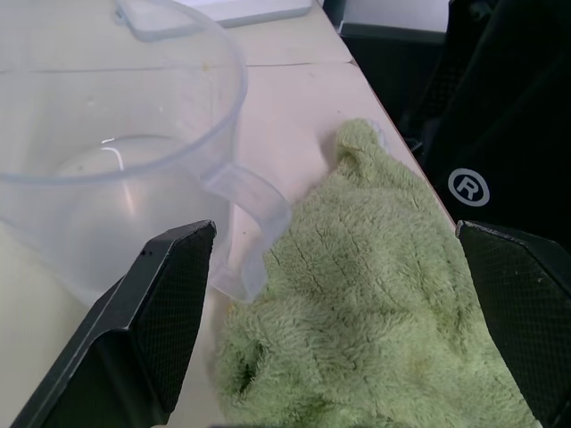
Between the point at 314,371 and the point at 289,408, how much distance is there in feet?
0.053

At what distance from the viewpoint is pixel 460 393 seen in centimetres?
13.0

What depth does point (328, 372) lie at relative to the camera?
0.398 ft

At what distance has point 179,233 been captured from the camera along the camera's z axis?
0.277 ft

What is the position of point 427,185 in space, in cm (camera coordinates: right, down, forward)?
(7.8, -1.5, 18.9)

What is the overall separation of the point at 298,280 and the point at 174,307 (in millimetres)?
76

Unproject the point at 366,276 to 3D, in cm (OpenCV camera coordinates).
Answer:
(3.3, 2.5, 13.9)

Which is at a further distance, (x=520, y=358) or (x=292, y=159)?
(x=292, y=159)

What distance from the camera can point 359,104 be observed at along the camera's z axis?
27.2 cm

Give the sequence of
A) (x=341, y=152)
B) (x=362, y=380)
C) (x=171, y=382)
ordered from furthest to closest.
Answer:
(x=341, y=152) > (x=362, y=380) > (x=171, y=382)

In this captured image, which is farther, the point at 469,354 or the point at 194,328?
the point at 469,354

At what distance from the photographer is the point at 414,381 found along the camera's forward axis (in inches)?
4.86

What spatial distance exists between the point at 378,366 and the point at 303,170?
0.126 metres

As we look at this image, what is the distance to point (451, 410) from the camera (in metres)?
0.127

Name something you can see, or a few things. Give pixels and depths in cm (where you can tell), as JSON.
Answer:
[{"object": "clear handled plastic cup", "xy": [106, 152]}, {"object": "fuzzy green cloth", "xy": [375, 295], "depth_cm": 13.6}]

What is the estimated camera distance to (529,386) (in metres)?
0.071

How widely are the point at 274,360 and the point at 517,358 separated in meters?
0.079

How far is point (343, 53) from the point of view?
310 mm
